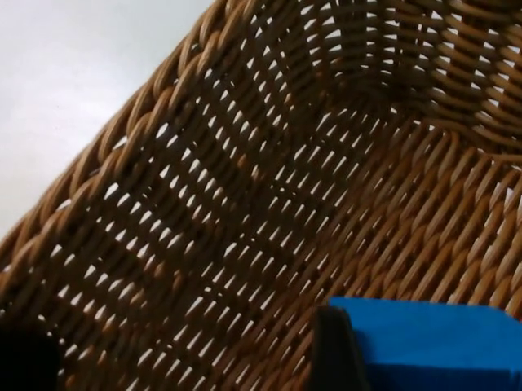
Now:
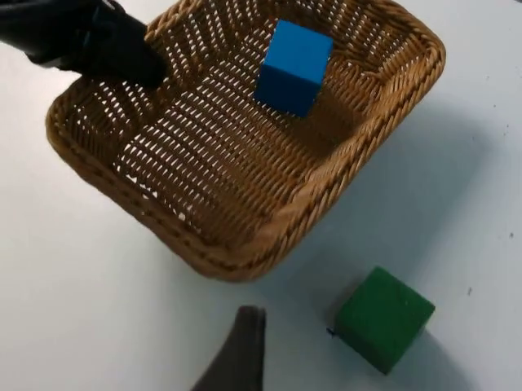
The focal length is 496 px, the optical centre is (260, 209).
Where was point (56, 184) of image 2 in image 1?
out of view
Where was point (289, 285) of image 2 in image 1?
out of view
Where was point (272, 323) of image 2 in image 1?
out of view
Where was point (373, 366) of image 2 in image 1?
out of view
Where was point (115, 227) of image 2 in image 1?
out of view
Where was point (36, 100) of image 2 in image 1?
out of view
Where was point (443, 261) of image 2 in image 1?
out of view
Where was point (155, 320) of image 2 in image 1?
out of view
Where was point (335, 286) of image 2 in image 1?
out of view
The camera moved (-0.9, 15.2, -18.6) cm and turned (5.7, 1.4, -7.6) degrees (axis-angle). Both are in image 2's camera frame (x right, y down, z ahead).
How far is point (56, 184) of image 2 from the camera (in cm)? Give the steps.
Same point in image 1: out of view, so can't triangulate
Depth ≈ 48.3 cm
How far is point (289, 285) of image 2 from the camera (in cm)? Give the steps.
Same point in image 1: out of view, so can't triangulate
Depth ≈ 40.8 cm
